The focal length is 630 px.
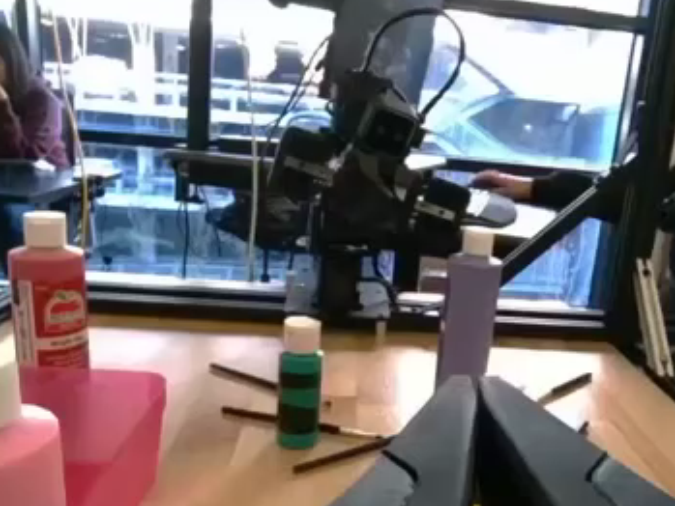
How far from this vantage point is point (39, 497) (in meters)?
0.237

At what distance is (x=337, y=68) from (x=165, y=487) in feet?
2.824

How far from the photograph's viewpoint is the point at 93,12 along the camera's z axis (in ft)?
10.953

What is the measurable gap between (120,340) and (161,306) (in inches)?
3.72

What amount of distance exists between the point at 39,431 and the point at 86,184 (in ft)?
7.338

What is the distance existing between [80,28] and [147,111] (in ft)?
1.622

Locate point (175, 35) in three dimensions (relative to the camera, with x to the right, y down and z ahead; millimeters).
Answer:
(-807, -1095, 3356)

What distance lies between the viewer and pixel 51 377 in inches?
17.71

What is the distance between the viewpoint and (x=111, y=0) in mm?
3327

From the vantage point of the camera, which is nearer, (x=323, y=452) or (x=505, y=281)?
(x=323, y=452)

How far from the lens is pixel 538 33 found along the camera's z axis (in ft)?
10.578

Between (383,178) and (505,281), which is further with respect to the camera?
(505,281)

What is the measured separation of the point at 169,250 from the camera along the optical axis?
343.8cm

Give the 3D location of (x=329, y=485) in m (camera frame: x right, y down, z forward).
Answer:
(-0.005, 0.165, 0.437)

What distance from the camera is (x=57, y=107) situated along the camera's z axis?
2.622 meters

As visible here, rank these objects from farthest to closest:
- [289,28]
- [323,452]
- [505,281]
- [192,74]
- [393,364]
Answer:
[289,28] → [192,74] → [505,281] → [393,364] → [323,452]

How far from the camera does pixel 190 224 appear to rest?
3.450 m

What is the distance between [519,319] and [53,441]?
2.068ft

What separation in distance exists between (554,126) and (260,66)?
1559 millimetres

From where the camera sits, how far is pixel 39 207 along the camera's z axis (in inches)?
85.74

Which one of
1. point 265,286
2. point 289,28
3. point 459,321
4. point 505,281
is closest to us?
point 459,321

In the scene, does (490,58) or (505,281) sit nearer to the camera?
(505,281)

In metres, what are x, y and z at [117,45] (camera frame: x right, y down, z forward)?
(-1.093, -1.040, 3.365)
